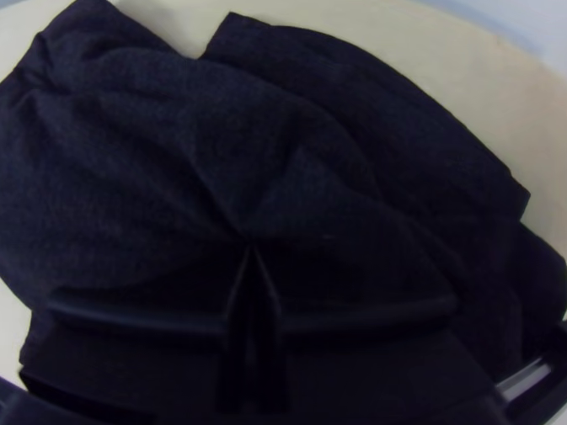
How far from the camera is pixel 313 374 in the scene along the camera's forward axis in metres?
0.037

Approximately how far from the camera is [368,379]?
3.6 cm

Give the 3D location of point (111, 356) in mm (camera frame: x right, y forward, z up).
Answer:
(-25, 35, -23)

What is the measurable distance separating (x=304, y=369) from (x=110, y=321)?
0.030 m

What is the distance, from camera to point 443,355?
39 mm

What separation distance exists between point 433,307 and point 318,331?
0.068 ft

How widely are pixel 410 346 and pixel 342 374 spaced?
0.014 meters

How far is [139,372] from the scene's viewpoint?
3.3cm

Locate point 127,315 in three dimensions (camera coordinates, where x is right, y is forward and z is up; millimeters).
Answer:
(-23, 37, -16)

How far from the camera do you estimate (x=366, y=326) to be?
0.043m

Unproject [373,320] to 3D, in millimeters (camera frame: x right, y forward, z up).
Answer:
(15, 43, -18)

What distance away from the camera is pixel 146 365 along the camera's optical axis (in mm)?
35

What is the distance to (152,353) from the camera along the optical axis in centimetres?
3.8

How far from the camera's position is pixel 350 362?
39 millimetres

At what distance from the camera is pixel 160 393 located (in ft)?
0.103
